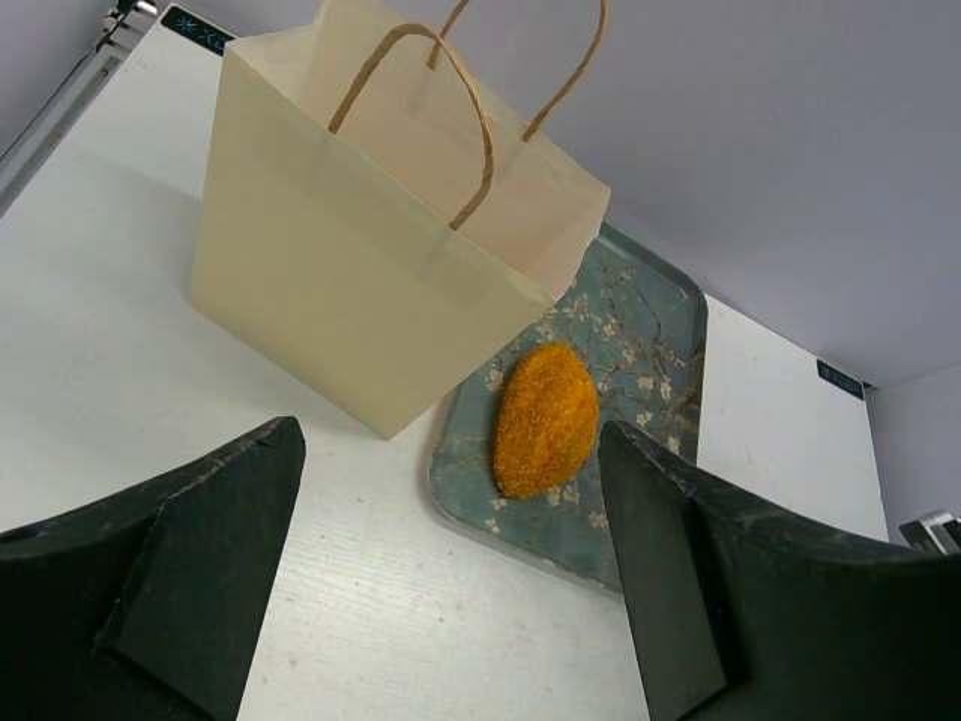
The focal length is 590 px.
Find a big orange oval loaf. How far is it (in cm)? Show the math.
Position in the image: (548, 409)
Opposite edges: (545, 344), (545, 490)
Apparent span = 490 - 344 = 146 px
True span ~ 14.9 cm
Depth = focal length * true span / apparent span = 590 * 14.9 / 146 = 60.2 cm
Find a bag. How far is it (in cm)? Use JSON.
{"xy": [346, 259], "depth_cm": 36.0}
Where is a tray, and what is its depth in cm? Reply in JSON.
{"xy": [632, 314], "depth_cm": 74.3}
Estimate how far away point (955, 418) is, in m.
0.857
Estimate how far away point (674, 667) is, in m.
0.095
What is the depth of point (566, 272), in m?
0.360
